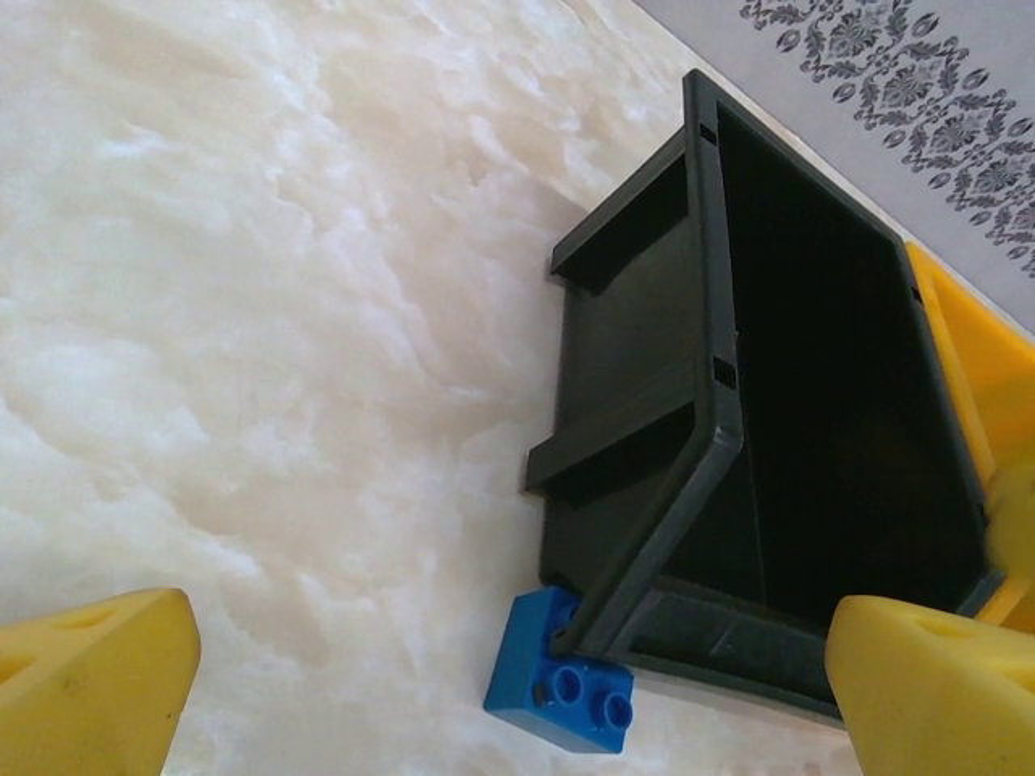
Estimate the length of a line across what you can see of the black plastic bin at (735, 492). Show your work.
Actual span ~ 19.4 cm
Edge pixels: (688, 77), (790, 704)
Span in pixels = sqrt((790 - 688)**2 + (704 - 77)**2) = 635 px
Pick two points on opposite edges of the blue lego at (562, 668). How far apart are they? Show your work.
Actual span ~ 3.5 cm
Edge pixels: (500, 651), (631, 688)
Span in pixels = sqrt((631 - 500)**2 + (688 - 651)**2) = 136 px
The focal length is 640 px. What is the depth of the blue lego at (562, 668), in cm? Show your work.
Depth = focal length * actual span / span in pixels = 640 * 3.5 / 136 = 16.5 cm
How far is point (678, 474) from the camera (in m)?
0.138
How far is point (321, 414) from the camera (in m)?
0.172
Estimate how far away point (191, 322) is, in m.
0.163
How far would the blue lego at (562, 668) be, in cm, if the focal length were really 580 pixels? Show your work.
Depth = focal length * actual span / span in pixels = 580 * 3.5 / 136 = 14.9 cm
